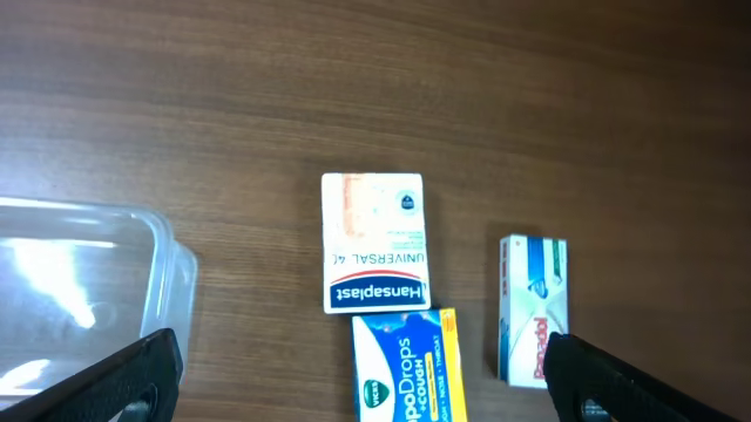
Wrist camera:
Tell me the width of the white Panadol box seen at [530, 307] in the real world. Report lengths in mm. Reply in plain English.

Width-wise, the white Panadol box seen at [530, 307] comes in at 56 mm.

I'm wondering how far the Hansaplast box seen at [374, 244] is from the white Panadol box seen at [530, 307]. Report lengths in mm. Reply in plain English.

Between the white Panadol box seen at [530, 307] and the Hansaplast box seen at [374, 244], the distance is 139 mm.

Quick question, how long is the white Panadol box seen at [530, 307]? Report lengths in mm. Reply in plain English.

The length of the white Panadol box seen at [530, 307] is about 121 mm.

